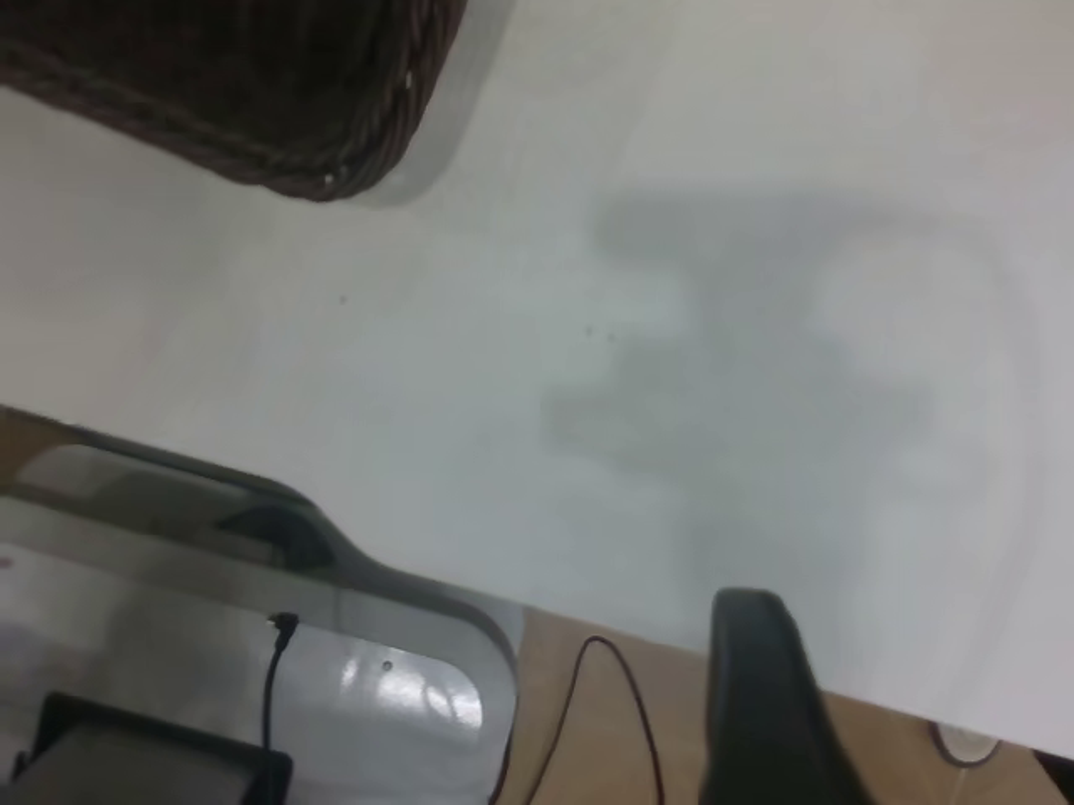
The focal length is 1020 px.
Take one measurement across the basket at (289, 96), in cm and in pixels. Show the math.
True span ≈ 12.8 cm
Edges: (41, 100), (428, 100)
Span in pixels = 428 − 41 = 387 px
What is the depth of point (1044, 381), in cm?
43.5
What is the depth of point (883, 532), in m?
0.45
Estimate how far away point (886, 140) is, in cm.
42.1
